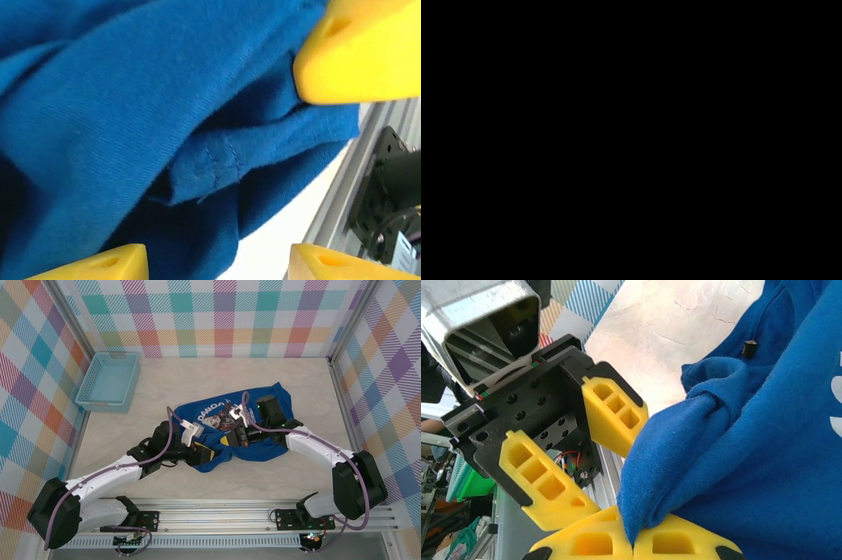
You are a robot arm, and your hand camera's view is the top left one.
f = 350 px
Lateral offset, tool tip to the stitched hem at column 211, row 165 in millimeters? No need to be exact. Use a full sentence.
The off-center distance of the stitched hem at column 211, row 165 from the gripper centerline is 2 mm to the left.
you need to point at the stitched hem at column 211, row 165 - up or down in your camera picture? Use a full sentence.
Aiming the end effector at the stitched hem at column 211, row 165 requires, in the camera image, a move up.
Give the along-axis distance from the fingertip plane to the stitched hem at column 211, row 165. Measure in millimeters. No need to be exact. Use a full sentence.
The axial distance from the jaws to the stitched hem at column 211, row 165 is 11 mm.
